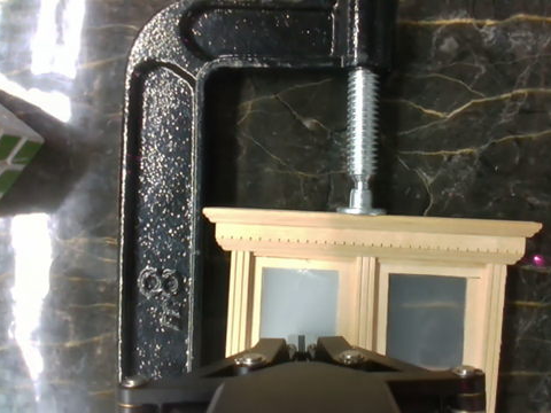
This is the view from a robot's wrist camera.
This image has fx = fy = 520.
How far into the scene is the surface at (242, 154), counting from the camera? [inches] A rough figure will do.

11 inches

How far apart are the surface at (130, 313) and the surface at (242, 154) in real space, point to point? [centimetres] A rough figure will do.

10 centimetres

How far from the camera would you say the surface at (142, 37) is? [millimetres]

266 millimetres

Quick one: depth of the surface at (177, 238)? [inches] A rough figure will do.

11 inches

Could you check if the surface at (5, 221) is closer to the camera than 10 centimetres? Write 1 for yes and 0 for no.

0

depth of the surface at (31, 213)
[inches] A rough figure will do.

11 inches

